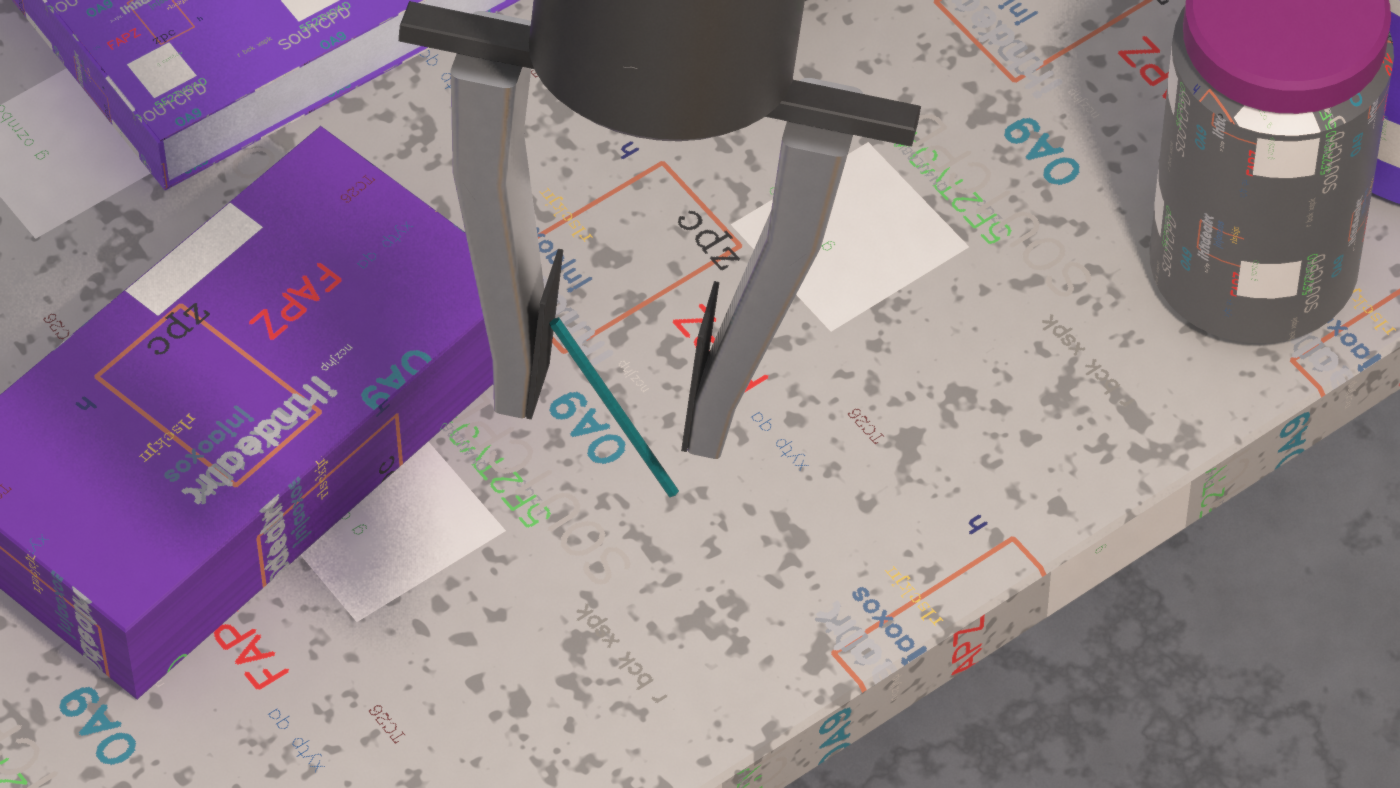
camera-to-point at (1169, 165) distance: 1.62 m
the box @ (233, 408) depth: 1.60 m
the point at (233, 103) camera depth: 1.69 m
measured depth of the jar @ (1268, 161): 1.58 m
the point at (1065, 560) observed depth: 1.62 m
